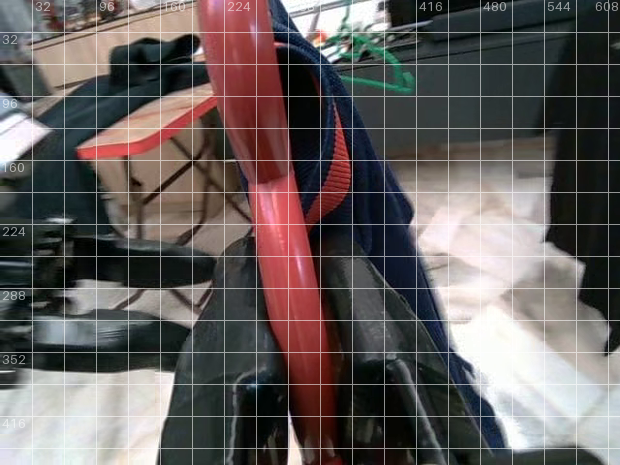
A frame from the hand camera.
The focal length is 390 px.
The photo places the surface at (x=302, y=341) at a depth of 60 millimeters.
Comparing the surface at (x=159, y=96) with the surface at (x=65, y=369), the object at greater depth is the surface at (x=159, y=96).
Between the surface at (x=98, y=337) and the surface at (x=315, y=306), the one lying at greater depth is the surface at (x=98, y=337).
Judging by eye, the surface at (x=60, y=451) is 919 millimeters from the camera.
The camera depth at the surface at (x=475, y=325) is 959 millimeters.
